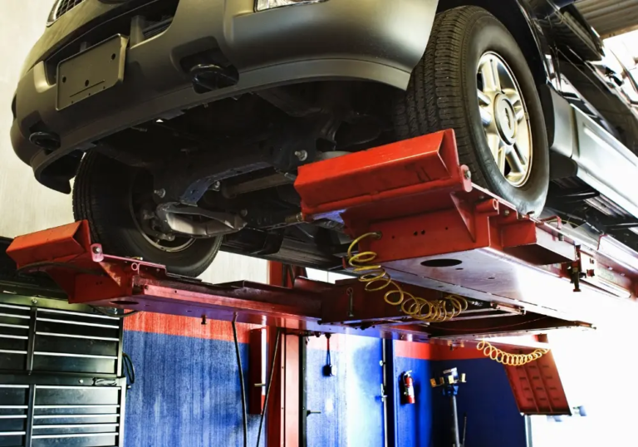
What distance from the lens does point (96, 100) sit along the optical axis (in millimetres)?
2041

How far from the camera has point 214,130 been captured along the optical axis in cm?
238

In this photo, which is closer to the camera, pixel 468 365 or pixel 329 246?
pixel 329 246

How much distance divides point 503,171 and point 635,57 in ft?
16.7

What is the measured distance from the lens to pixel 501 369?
302 inches

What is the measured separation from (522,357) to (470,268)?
2645mm

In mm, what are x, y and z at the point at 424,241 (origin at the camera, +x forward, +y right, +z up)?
(1773, 287, -49)

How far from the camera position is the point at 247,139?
2.30 m

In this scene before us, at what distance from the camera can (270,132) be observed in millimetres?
2230

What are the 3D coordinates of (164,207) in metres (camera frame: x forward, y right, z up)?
(2.60, -0.62, 0.06)

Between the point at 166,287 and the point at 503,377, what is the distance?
603 centimetres

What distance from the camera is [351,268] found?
7.22 ft

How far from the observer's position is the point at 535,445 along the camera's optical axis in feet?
24.0

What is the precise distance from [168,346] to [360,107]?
283 cm

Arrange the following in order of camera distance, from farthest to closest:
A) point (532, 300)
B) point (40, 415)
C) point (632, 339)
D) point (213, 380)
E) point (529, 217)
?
point (632, 339)
point (213, 380)
point (40, 415)
point (532, 300)
point (529, 217)

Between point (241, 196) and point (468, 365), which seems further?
point (468, 365)

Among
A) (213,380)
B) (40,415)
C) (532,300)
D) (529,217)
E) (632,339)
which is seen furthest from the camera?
(632,339)

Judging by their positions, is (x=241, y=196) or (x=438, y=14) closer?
(x=438, y=14)

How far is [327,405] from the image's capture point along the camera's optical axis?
6074 mm

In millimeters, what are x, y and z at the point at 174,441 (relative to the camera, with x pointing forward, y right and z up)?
(4340, -969, -1457)

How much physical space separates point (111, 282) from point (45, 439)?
1.22 m

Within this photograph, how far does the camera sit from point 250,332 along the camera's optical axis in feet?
16.8

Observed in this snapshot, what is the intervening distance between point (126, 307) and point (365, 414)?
15.4 feet
